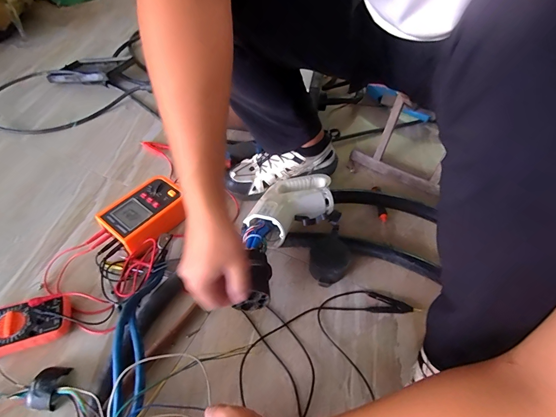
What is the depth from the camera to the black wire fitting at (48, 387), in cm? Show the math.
Opposite edges: (56, 366), (37, 410)
Actual size parallel to the image plane ≈ 7.0 cm
Size in pixels = √((56 − 37)² + (410 − 366)²) = 48 px
Focal length ≈ 310 px
Depth = focal length × actual size ÷ size in pixels = 310 × 7.0 ÷ 48 = 45.2 cm
